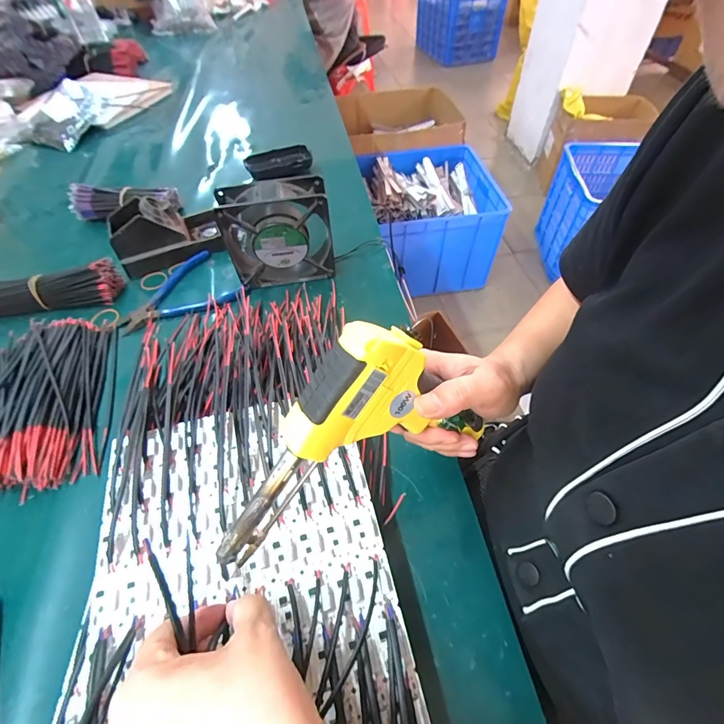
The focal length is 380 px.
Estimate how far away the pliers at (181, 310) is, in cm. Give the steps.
Opposite edges: (119, 327), (244, 287)
Physical size across the line of sight: about 16.5 cm
Size in pixels = sqrt((244 - 119)^2 + (327 - 287)^2) = 131 px
Distance = focal length * physical size / size in pixels = 380 * 16.5 / 131 = 47.9 cm
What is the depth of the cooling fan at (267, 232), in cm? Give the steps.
Opposite edges: (222, 239), (330, 225)
Physical size across the line of sight: about 12.8 cm
Size in pixels = sqrt((330 - 222)^2 + (239 - 225)^2) = 109 px
Distance = focal length * physical size / size in pixels = 380 * 12.8 / 109 = 44.6 cm
